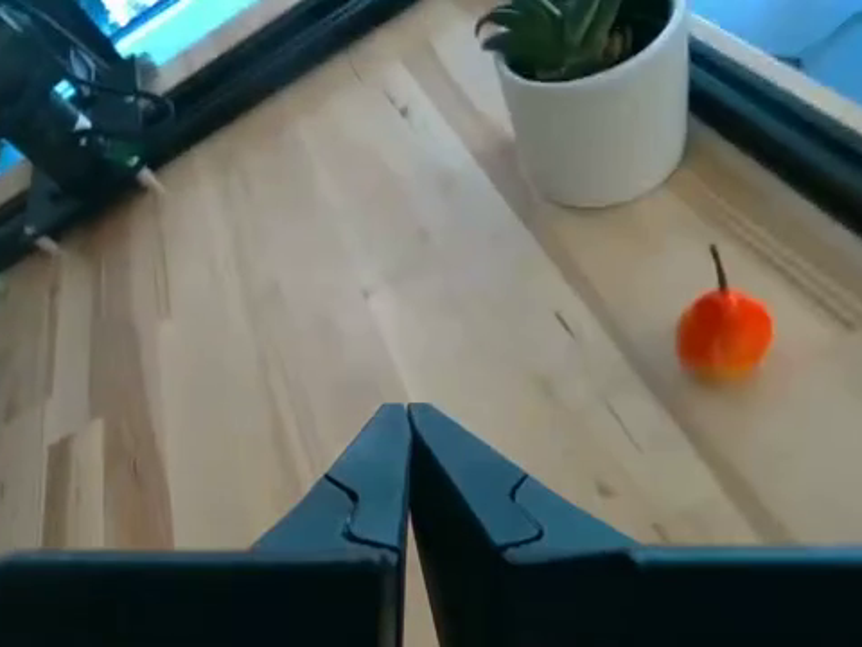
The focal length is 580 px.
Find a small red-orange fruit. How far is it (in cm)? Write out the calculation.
Pixel: (722, 333)
Edges: (691, 305), (773, 340)
Size in pixels = √((773 − 691)² + (340 − 305)²) = 89 px
True size ≈ 2.9 cm
Distance = focal length × true size ÷ size in pixels = 580 × 2.9 ÷ 89 = 18.9 cm
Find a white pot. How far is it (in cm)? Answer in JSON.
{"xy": [598, 108], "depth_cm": 22.9}
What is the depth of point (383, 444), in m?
0.085
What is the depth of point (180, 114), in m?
0.494
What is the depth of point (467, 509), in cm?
6.7
